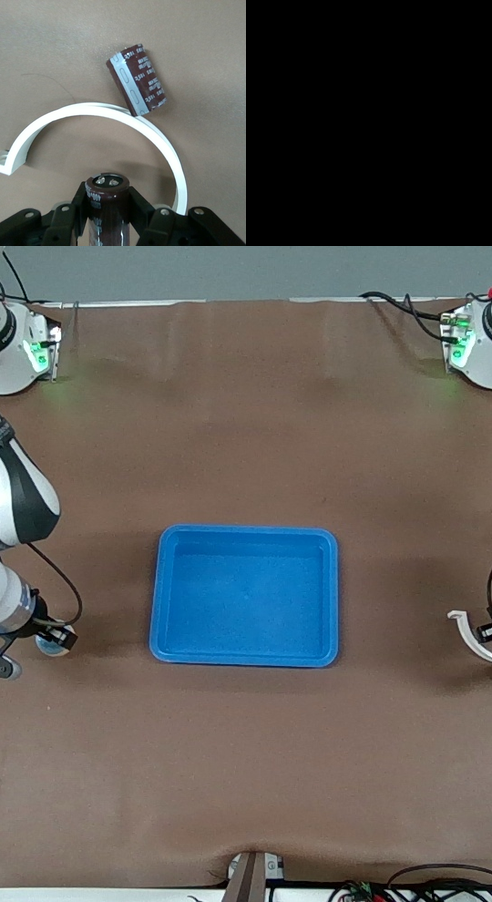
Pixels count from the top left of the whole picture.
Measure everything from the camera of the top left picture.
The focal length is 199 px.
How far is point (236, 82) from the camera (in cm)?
15.6
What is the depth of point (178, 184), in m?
0.156
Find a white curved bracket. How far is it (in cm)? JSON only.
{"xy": [109, 110], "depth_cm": 15.0}
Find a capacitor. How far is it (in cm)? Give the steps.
Location: (107, 205)
Edges: (89, 209), (128, 209)
Size in the image = 128 - 89 = 39 px
Real size ≈ 2.6 cm
Distance from the camera = focal length × real size / size in the image = 199 × 2.6 / 39 = 13.3 cm
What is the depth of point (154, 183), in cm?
18.7
